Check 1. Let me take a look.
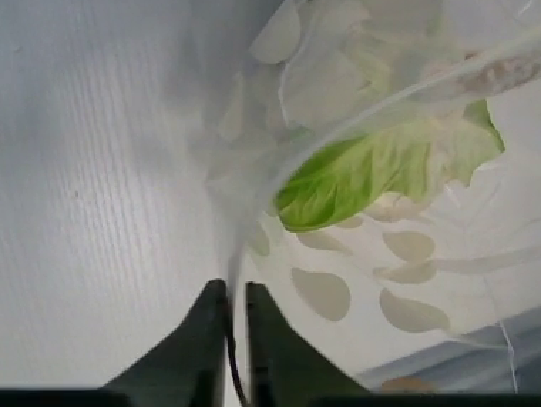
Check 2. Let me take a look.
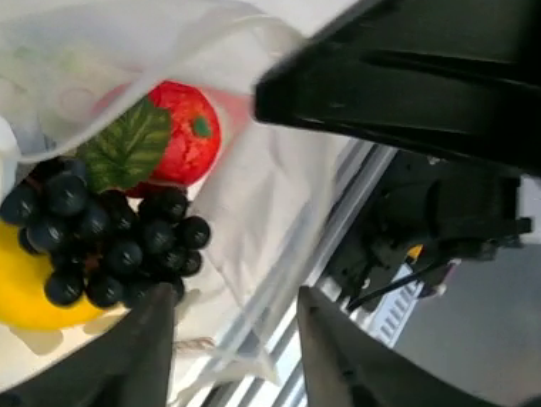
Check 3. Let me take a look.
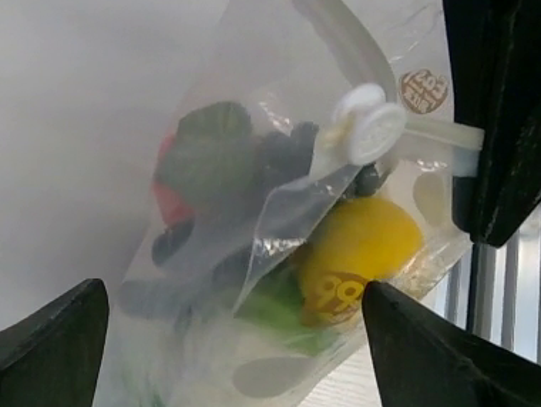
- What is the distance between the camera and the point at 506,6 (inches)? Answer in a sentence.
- The camera is separated from the point at 506,6 by 4.4 in.
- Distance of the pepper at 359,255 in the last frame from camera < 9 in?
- yes
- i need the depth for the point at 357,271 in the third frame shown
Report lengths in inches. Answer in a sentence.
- The photo places the point at 357,271 in the third frame shown at a depth of 5.8 in.
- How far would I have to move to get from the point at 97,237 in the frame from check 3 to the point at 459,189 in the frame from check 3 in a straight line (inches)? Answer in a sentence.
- The straight-line distance between the point at 97,237 in the frame from check 3 and the point at 459,189 in the frame from check 3 is 11.0 in.
